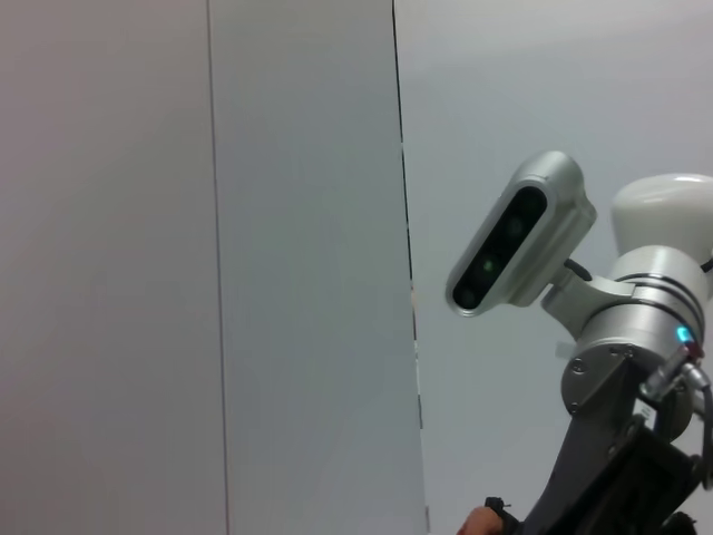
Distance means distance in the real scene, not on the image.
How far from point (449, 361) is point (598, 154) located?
303 mm

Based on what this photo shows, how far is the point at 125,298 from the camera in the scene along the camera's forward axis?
0.476 meters

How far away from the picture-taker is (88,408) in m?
0.443

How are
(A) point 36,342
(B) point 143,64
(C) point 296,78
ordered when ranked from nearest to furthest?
(A) point 36,342, (B) point 143,64, (C) point 296,78

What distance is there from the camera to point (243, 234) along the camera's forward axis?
0.592 metres

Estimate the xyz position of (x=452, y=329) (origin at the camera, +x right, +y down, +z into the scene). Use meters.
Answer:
(0.130, 0.074, 0.851)

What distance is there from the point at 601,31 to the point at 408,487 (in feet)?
1.903

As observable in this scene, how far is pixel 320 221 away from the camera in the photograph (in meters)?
0.700

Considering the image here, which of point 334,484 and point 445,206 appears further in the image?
point 445,206

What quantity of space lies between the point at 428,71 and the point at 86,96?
0.506 metres

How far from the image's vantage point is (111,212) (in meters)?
0.473

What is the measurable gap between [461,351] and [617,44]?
1.315 ft

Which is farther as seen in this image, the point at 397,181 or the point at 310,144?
the point at 397,181

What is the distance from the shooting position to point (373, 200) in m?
0.806

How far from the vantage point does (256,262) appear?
1.986ft

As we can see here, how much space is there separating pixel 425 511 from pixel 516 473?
0.126 metres

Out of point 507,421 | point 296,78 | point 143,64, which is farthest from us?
point 507,421

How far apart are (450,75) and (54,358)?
60.6 cm

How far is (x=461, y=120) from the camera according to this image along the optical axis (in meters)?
0.845

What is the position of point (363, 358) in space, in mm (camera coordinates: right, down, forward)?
(16, 98, 756)

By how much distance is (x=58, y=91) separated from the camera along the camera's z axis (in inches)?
17.49

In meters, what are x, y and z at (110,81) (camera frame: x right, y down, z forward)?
(-0.168, -0.133, 0.482)

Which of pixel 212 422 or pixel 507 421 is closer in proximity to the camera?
pixel 212 422
